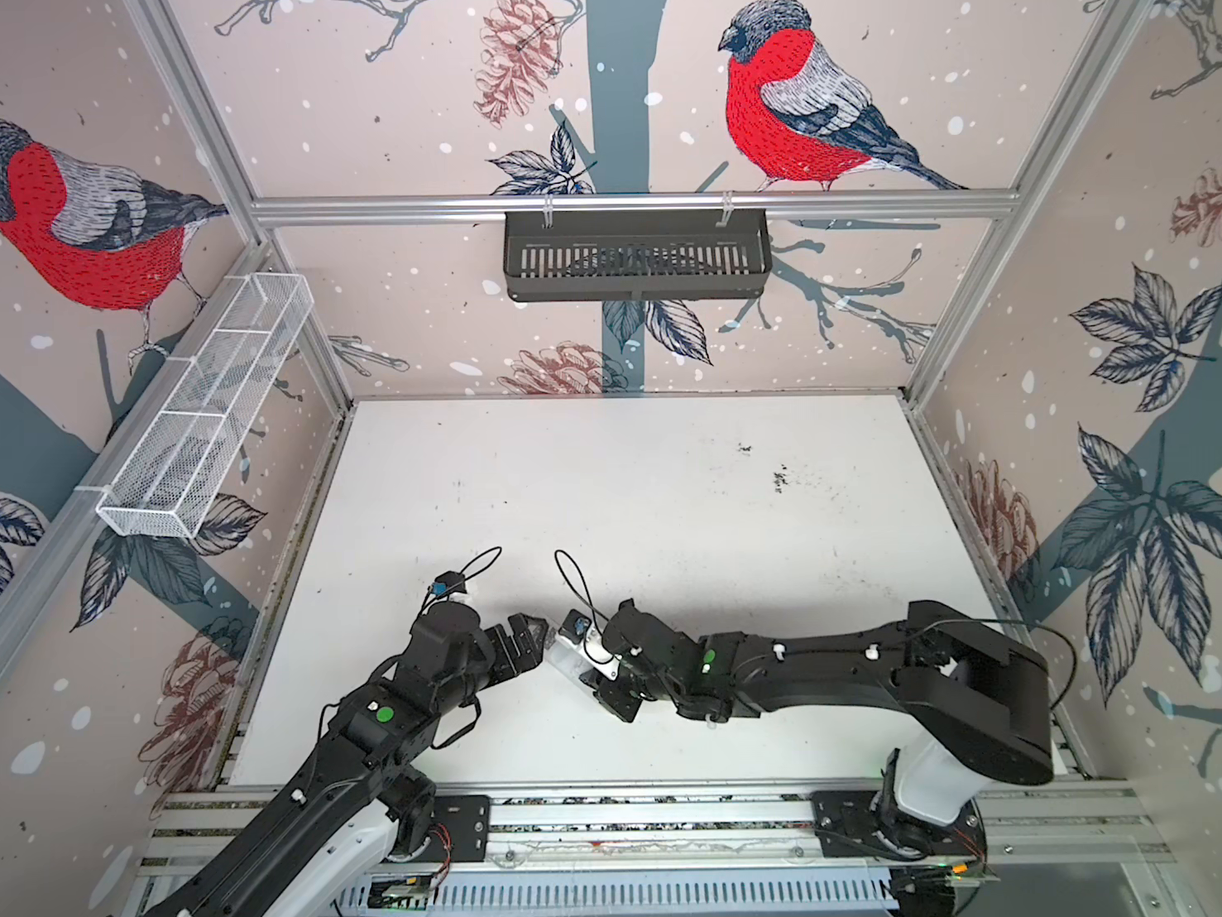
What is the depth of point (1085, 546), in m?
0.826
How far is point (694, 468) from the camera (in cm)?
112.4
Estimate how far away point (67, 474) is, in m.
0.662
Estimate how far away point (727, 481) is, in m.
1.105
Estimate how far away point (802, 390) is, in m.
1.299
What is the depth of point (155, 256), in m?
0.799
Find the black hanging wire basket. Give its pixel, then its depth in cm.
(547, 254), 97.9 cm
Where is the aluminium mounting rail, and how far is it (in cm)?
(1084, 825), 75.0 cm
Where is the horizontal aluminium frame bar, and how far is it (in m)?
(904, 207), 0.944 m
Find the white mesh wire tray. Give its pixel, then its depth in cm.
(165, 484), 72.2 cm
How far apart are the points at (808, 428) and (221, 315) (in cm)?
103.1
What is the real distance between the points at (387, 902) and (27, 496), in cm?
60.9
